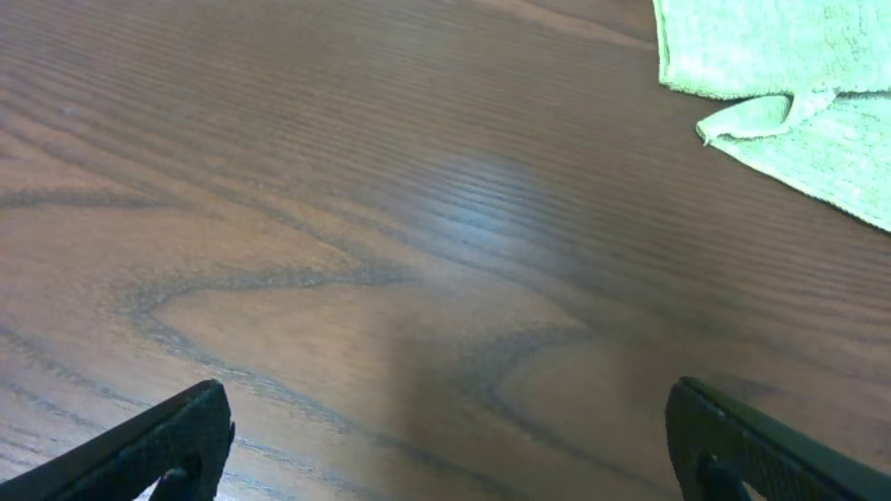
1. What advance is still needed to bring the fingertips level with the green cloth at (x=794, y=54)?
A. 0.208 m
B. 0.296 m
A
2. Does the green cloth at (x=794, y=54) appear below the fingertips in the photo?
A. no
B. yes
A
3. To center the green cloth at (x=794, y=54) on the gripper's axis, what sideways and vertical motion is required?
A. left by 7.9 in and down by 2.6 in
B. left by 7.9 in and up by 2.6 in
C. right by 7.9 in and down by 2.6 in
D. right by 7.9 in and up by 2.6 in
D
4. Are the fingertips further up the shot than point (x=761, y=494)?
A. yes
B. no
A
